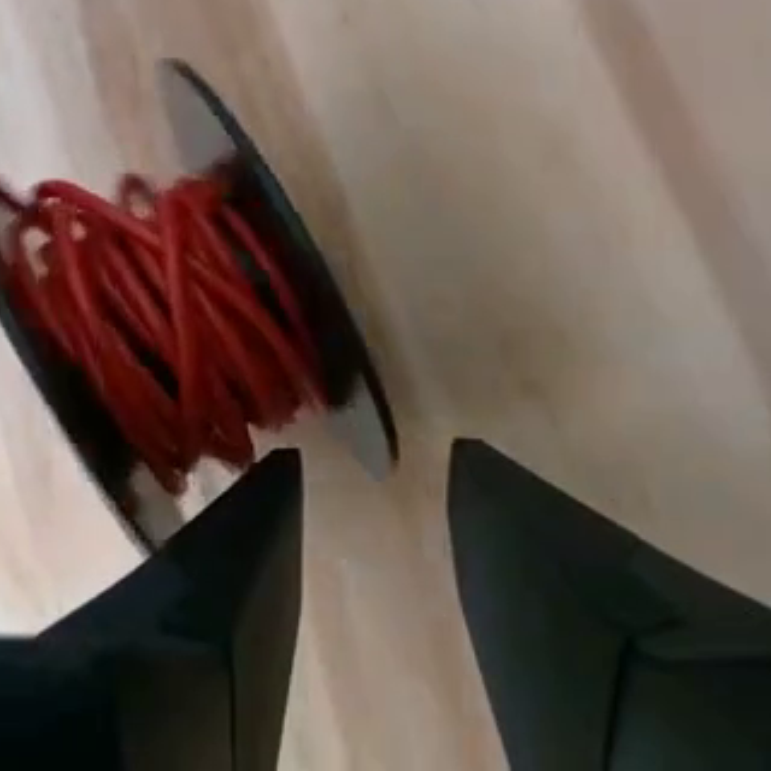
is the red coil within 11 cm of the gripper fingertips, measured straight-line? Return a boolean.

True

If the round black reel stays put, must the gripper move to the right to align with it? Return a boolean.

False

